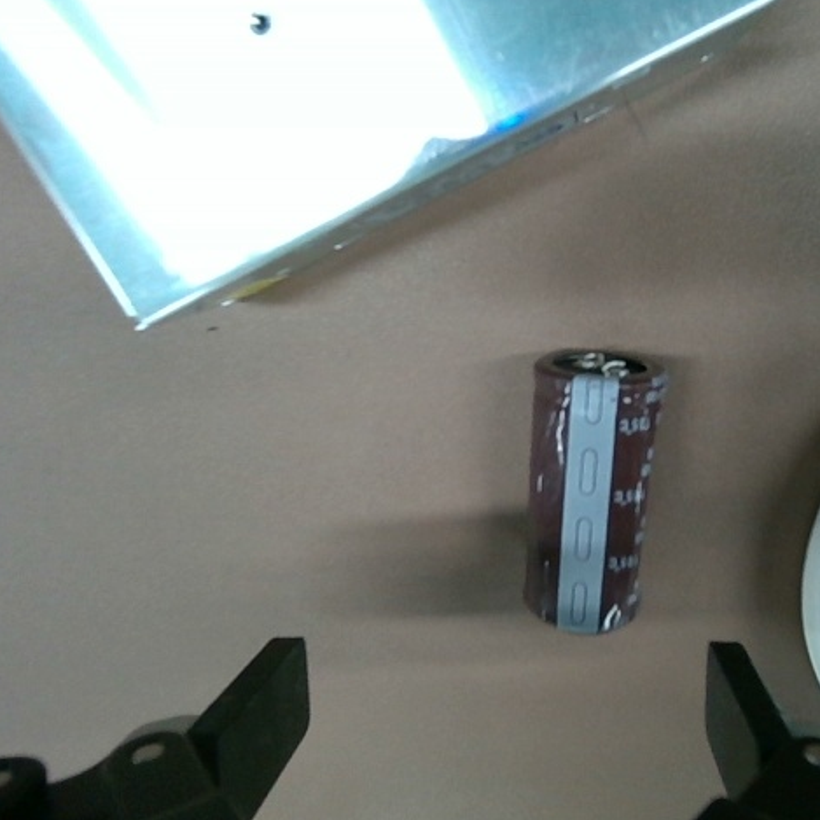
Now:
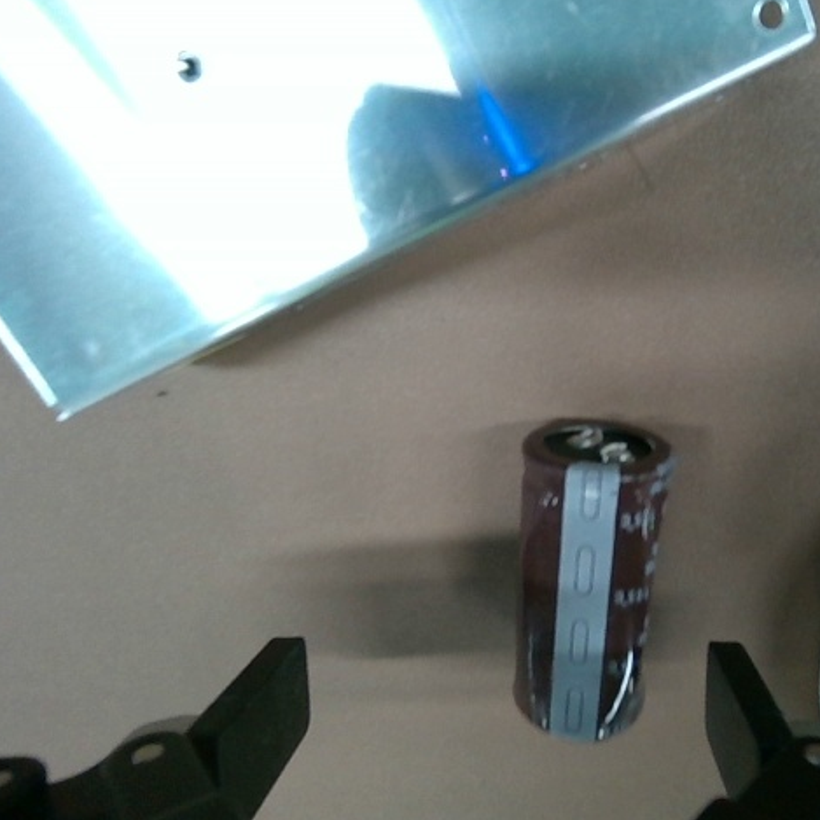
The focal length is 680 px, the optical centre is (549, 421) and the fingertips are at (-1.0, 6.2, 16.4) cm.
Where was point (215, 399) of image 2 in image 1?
[260, 334]
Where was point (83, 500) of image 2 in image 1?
[141, 427]
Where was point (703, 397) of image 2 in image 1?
[694, 327]
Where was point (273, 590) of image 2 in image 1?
[308, 546]
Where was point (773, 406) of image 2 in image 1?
[757, 334]
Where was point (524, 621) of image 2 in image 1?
[534, 524]
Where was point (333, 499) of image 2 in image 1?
[363, 428]
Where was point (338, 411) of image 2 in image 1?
[369, 345]
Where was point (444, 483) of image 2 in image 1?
[463, 410]
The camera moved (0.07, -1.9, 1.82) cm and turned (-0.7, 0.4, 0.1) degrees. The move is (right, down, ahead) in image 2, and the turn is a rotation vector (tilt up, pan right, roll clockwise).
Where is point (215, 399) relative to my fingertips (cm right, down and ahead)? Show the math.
In image 1: (260, 334)
Lens distortion: small
With the camera's turn undone = (260, 334) rotated by (0.7, -0.4, -0.1) degrees = (254, 326)
Shift in y = 326 - 399 = -73 px
Pixels from centre = 326 - 421 = -95 px
Depth = (focal length * move down - pixels from centre * move ahead) / shift = (680 * (-1.9) - (-95) * 1.82) / (-73) = (-1292 - (-172.9)) / (-73) = -1119.1 / (-73) = 15.3 cm
Right of the camera = (x - centre x) * depth / focal length = (215 - 549) * 15.3 / 680 = -7.5 cm
Down from the camera = (y - centre y) * depth / focal length = (399 - 421) * 15.3 / 680 = -0.5 cm
Offset = (right, down, depth) - fingertips = (-7.5, -0.5, 15.3) - (-1.0, 6.2, 16.4) = (-6.5, -6.7, -1.1) cm
Between the fingers? no
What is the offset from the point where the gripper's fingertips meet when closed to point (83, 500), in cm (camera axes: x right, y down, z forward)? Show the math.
In image 1: (141, 427)
Lens distortion: small
With the camera's turn undone = (141, 427) rotated by (0.7, -0.4, -0.1) degrees = (135, 419)
Shift in y = 419 - 500 = -81 px
Pixels from centre = 419 - 421 = -2 px
Depth = (focal length * move down - pixels from centre * move ahead) / shift = (680 * (-1.9) - (-2) * 1.82) / (-81) = (-1292 - (-3.64)) / (-81) = -1288.36 / (-81) = 15.9 cm
Right of the camera = (x - centre x) * depth / focal length = (83 - 549) * 15.9 / 680 = -10.9 cm
Down from the camera = (y - centre y) * depth / focal length = (500 - 421) * 15.9 / 680 = 1.8 cm
Offset = (right, down, depth) - fingertips = (-10.9, 1.8, 15.9) - (-1.0, 6.2, 16.4) = (-9.9, -4.4, -0.5) cm
Between the fingers? no
